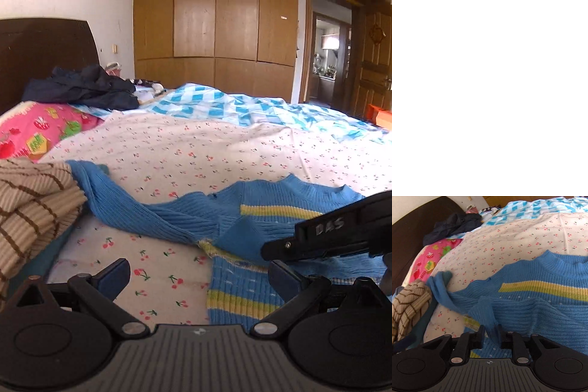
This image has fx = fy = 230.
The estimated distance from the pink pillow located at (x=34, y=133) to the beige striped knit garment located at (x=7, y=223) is 16 inches.
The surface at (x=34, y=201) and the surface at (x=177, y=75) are 89 inches apart.
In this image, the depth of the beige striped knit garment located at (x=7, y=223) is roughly 6 inches.
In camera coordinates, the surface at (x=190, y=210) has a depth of 11 inches.
